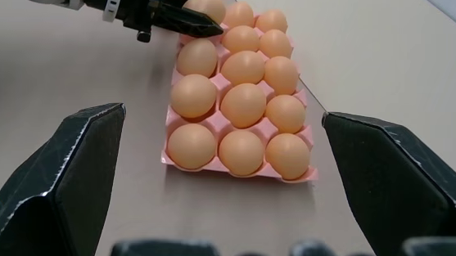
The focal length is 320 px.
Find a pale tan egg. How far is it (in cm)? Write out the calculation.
Location: (191, 144)
Edges: (175, 162), (208, 129)
Apparent span = √((208 - 175)² + (162 - 129)²) = 47 px
Real span ≈ 3.9 cm
Depth = focal length · real span / apparent span = 320 · 3.9 / 47 = 26.6 cm
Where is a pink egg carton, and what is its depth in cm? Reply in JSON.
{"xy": [213, 119], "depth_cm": 29.6}
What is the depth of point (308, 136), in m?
0.309
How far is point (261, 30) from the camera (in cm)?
40.5
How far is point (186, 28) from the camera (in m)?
0.328
